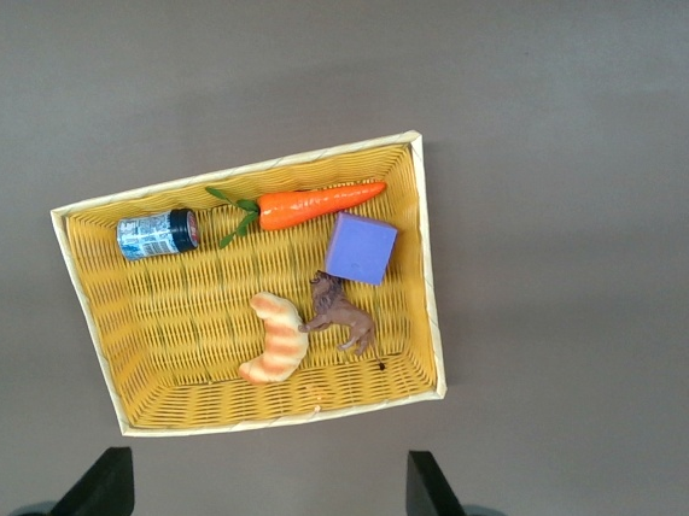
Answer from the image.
Q: What would you say the width of the yellow basket @ (175, 326) is?
(1) 386 mm (2) 778 mm (3) 1569 mm
A: (1) 386 mm
Q: What would you say the width of the purple block @ (360, 247) is?
(1) 115 mm (2) 64 mm
A: (2) 64 mm
Q: Which one is less deep in the scene, the yellow basket @ (175, 326) or the purple block @ (360, 247)?
(1) the yellow basket (2) the purple block
A: (2) the purple block
Q: Tell me the distance from the camera to the striped croissant toy @ (282, 356).
(1) 304 mm (2) 985 mm (3) 547 mm (4) 169 mm
A: (3) 547 mm
Q: What depth does the camera see the toy carrot @ (282, 210) at?
(1) 1469 mm (2) 859 mm (3) 503 mm (4) 294 mm
A: (3) 503 mm
Q: Taking depth into account, what's the distance between the toy carrot @ (282, 210) and the yellow basket @ (175, 326)?
(1) 93 mm (2) 205 mm
A: (2) 205 mm
